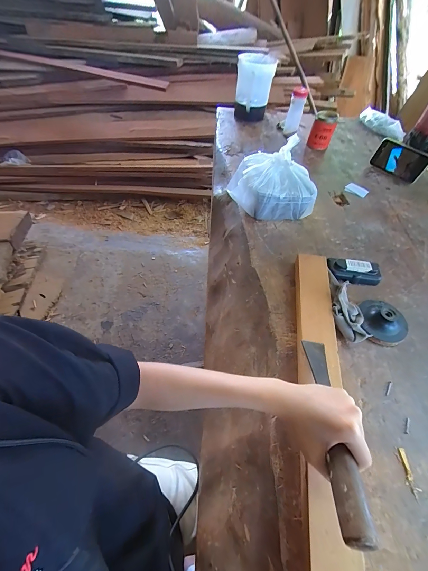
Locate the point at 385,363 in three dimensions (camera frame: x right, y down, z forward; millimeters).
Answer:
(279, 130, 404)

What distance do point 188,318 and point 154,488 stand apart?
888 millimetres

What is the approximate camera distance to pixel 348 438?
0.25 meters

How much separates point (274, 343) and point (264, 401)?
0.450 ft

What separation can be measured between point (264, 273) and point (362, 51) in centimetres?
217.1

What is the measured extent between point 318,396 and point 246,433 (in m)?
0.14

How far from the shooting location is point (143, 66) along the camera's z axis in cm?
177.7

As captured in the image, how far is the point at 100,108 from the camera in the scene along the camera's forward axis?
182.6 centimetres

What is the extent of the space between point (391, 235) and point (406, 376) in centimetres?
33.8

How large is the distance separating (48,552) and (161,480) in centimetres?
30.7

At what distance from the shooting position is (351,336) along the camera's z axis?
41.7cm

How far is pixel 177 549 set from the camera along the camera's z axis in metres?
0.35

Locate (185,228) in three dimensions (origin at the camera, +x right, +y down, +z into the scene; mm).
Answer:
(-188, -362, 1691)

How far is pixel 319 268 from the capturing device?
1.607 ft

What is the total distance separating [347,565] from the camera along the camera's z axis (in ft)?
0.77

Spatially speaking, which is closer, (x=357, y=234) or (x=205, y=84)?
(x=357, y=234)

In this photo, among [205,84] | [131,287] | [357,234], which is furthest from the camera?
[205,84]

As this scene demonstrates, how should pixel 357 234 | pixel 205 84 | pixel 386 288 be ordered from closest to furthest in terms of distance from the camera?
1. pixel 386 288
2. pixel 357 234
3. pixel 205 84

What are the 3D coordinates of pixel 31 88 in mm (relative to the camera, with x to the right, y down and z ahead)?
(-1126, -1201, 1651)

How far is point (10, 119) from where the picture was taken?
1.64 metres

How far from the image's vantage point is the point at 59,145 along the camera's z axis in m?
1.79

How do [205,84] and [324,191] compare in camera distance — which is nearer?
[324,191]

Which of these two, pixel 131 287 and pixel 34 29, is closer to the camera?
pixel 131 287
